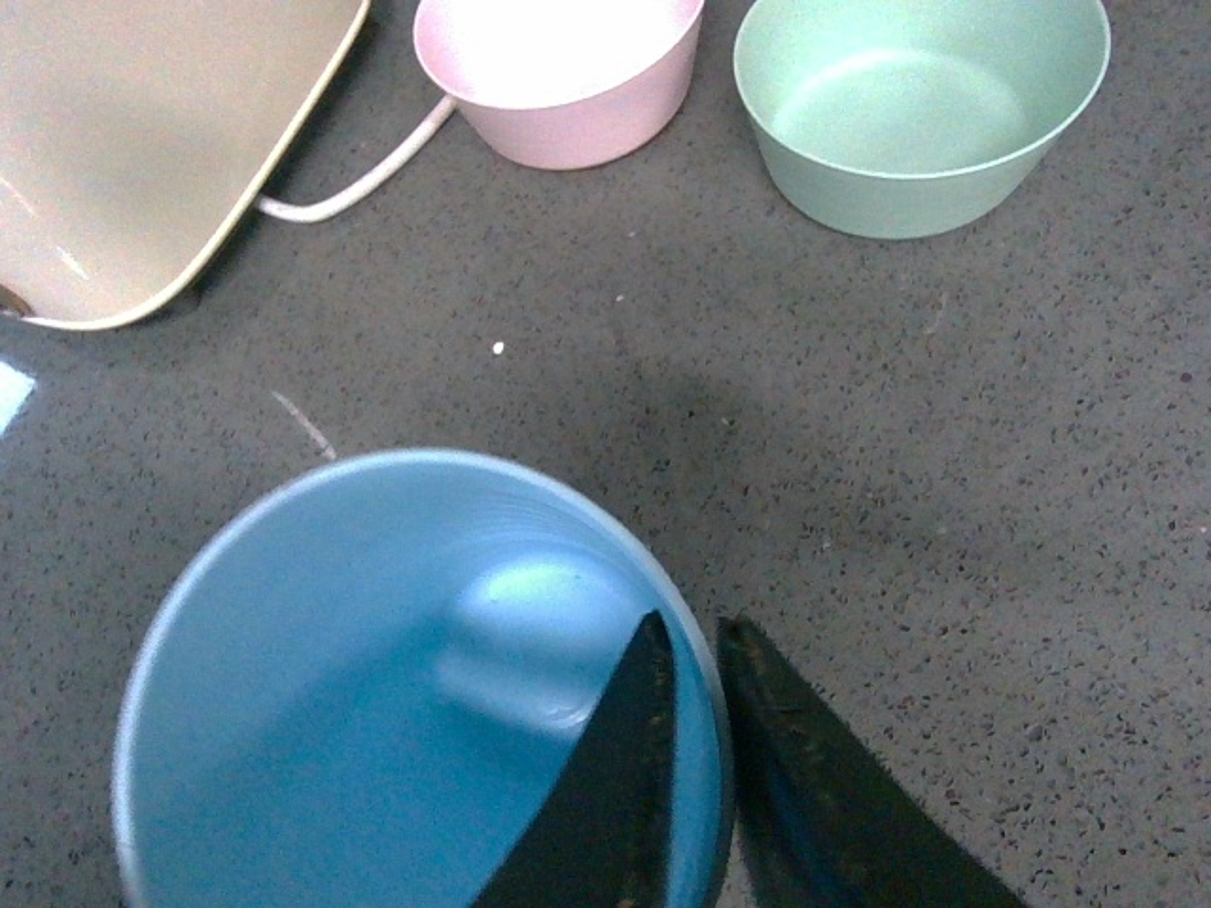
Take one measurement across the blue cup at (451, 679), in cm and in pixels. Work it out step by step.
Physical span ≈ 7.4 cm
Opposite edges: (131, 679), (718, 679)
Span in pixels = 718 - 131 = 587 px
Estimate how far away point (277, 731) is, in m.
0.118
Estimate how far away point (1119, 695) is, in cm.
20.4
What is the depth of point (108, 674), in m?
0.264
